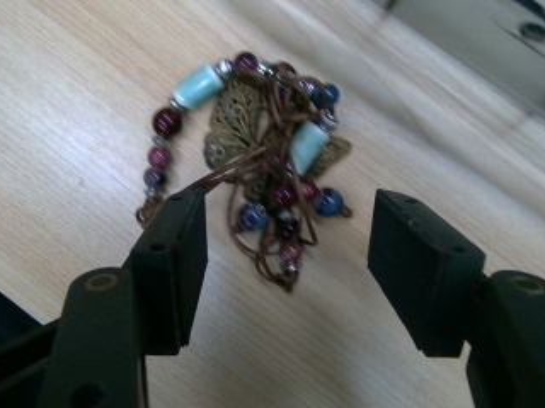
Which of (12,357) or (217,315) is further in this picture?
(217,315)

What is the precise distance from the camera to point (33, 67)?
126mm

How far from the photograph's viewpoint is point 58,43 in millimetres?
125

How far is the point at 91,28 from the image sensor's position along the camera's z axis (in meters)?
0.124

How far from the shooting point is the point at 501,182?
125 mm

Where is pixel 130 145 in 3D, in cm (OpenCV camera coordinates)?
(-5.0, -2.0, 12.7)

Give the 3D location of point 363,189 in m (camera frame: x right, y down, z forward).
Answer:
(0.031, -0.005, 0.126)

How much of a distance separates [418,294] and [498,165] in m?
0.072

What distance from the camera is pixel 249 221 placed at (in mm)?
120

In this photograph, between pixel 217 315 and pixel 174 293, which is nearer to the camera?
pixel 174 293

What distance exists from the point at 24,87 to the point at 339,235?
0.400 feet

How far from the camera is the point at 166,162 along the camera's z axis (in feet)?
0.402

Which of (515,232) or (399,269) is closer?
(399,269)

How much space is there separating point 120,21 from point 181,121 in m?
0.042

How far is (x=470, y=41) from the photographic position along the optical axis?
105 mm

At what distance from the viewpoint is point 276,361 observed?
13.1 centimetres
